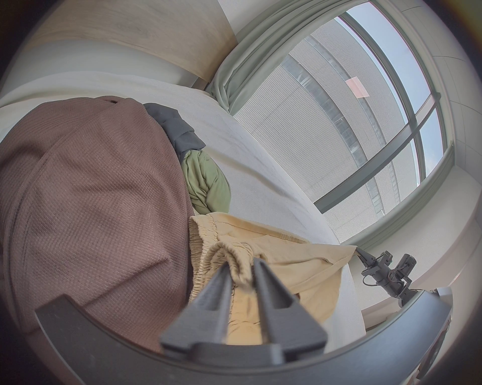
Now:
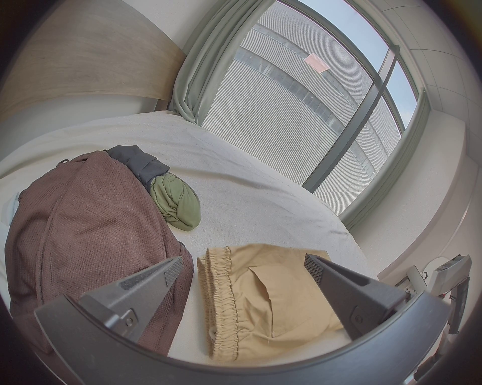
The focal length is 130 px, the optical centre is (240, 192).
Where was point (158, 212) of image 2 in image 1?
[186, 191]
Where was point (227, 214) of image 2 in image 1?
[252, 213]
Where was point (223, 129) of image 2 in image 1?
[254, 126]
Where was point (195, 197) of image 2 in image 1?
[227, 186]
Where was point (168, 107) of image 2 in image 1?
[205, 89]
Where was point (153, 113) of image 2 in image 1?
[190, 89]
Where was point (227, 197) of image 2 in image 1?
[253, 194]
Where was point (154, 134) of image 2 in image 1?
[190, 108]
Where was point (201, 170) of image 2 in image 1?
[232, 159]
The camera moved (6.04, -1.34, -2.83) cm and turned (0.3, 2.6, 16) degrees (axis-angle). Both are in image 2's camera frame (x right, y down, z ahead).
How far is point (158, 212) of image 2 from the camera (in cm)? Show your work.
In image 1: (186, 191)
Lens distortion: too large to triangulate
Depth by eye ≈ 20.0 cm
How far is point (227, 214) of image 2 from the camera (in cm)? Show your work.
In image 1: (252, 213)
Lens distortion: small
Corrected for the turn = (252, 213) rotated by (-0.3, -2.6, -16) degrees = (252, 210)
Parallax in x = 252 − 227 = 25 px
Pixels from centre = 252 − 240 = 12 px
Depth = (focal length × move right − pixels from centre × move ahead) ÷ parallax = (130 × 6.04 − 12 × (-2.83)) ÷ 25 = (785.2 − (-33.96)) ÷ 25 = 819.16 ÷ 25 = 32.8 cm
